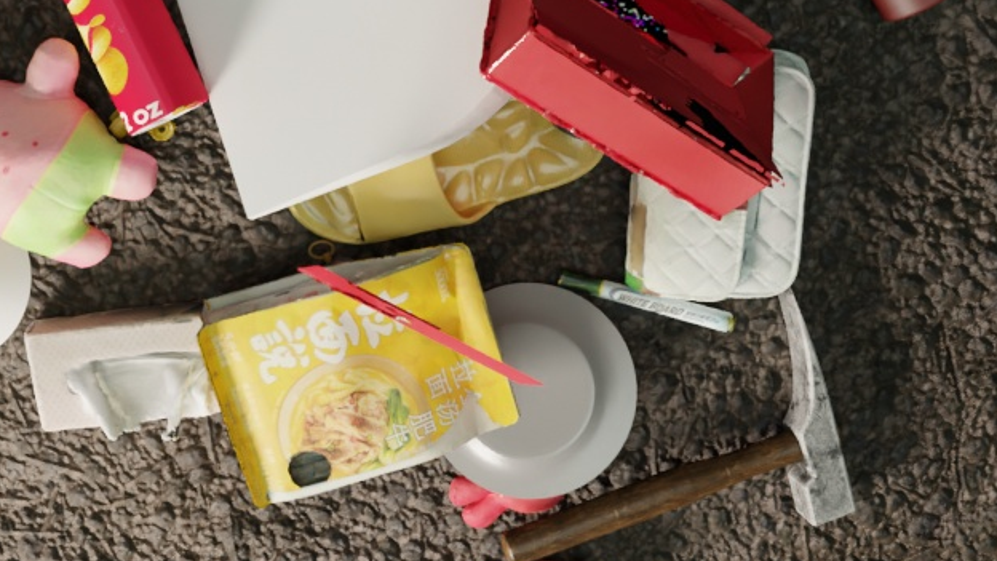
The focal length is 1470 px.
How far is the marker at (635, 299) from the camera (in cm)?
119.6
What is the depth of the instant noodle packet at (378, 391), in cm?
115.1
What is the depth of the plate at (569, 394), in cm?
120.7
